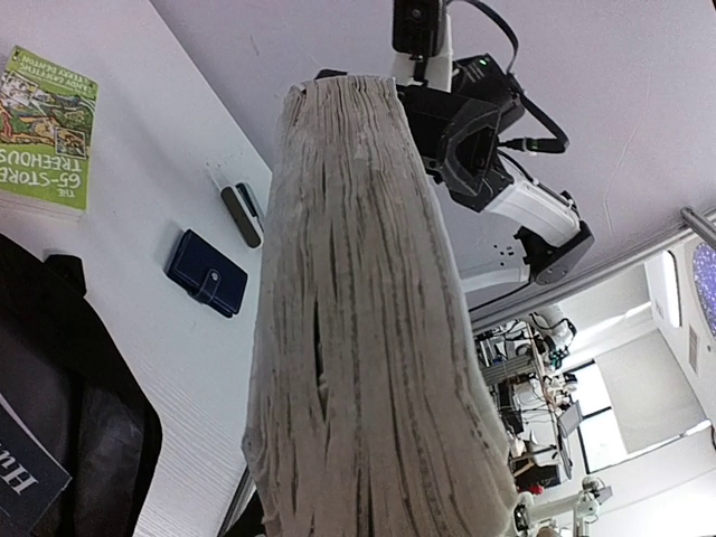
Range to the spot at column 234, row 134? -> 25.7 in
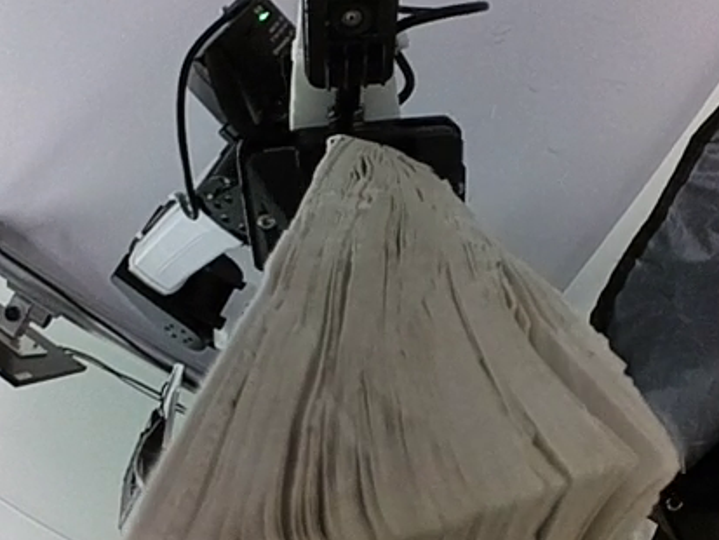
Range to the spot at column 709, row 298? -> 13.2 in
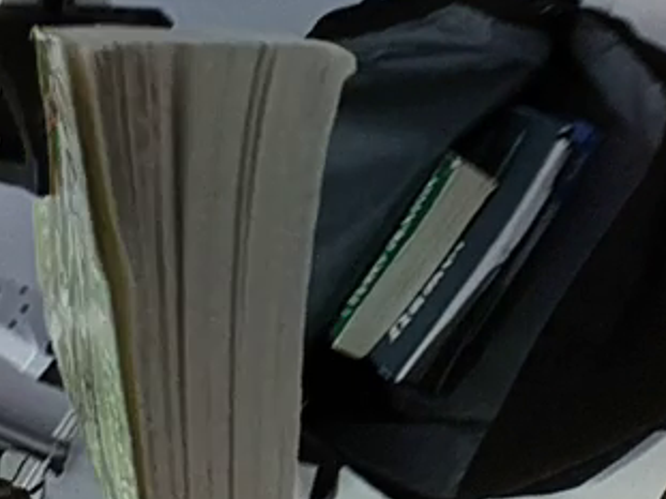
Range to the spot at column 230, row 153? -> 4.2 in
